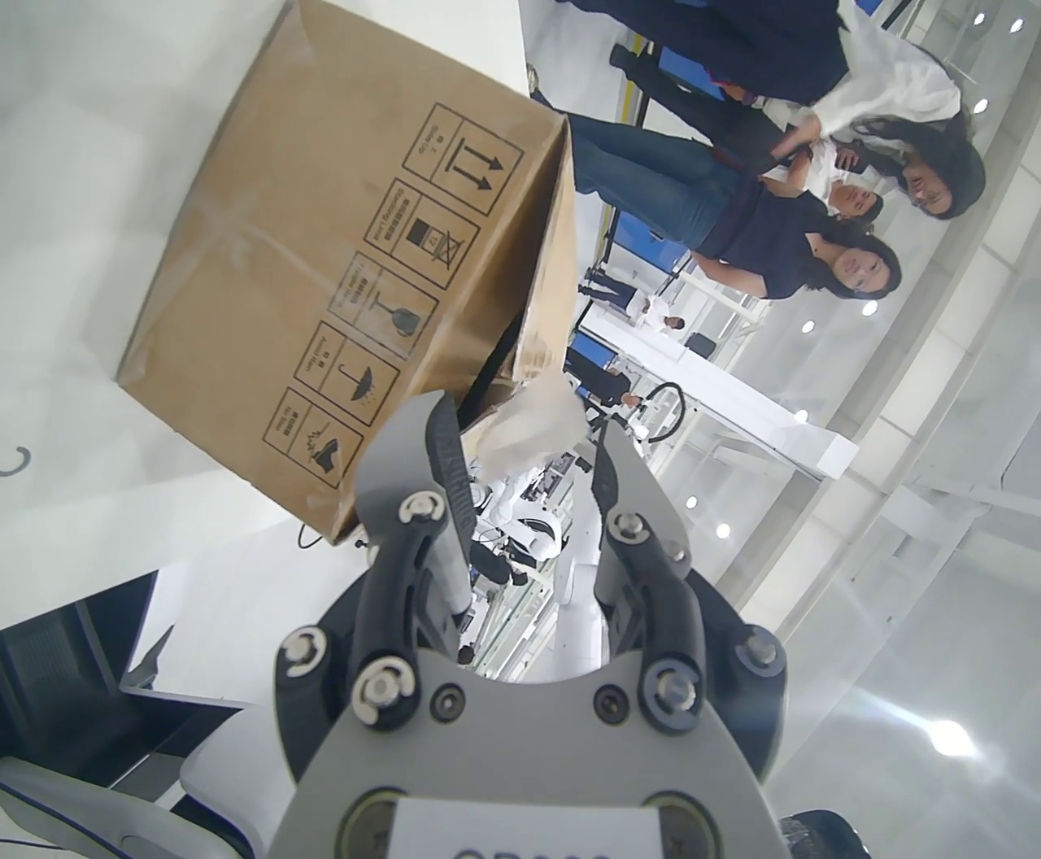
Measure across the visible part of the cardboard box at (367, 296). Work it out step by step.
True size: about 23.3 cm
Edge pixels: (270, 498), (477, 72)
Size in pixels = sqrt((477 - 270)^2 + (498 - 72)^2) = 474 px
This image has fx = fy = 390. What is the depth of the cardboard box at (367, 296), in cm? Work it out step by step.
Depth = focal length * true size / size in pixels = 390 * 23.3 / 474 = 19.2 cm
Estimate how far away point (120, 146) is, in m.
0.155
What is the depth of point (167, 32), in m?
0.144
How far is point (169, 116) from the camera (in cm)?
16.5
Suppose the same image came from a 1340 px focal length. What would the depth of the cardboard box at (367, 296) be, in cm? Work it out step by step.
Depth = focal length * true size / size in pixels = 1340 * 23.3 / 474 = 65.9 cm
